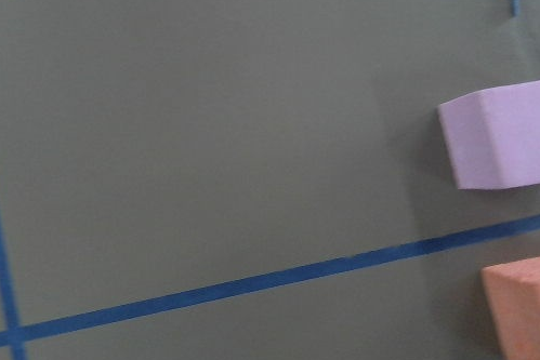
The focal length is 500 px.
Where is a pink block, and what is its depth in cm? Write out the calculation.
Pixel: (502, 131)
Edges: (498, 86), (514, 186)
Span in the image = √((514 - 498)² + (186 - 86)²) = 101 px
True span ≈ 6.2 cm
Distance = focal length × true span / span in the image = 500 × 6.2 / 101 = 30.7 cm
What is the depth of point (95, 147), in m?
0.352
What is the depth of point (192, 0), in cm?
36.7
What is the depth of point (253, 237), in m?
0.343
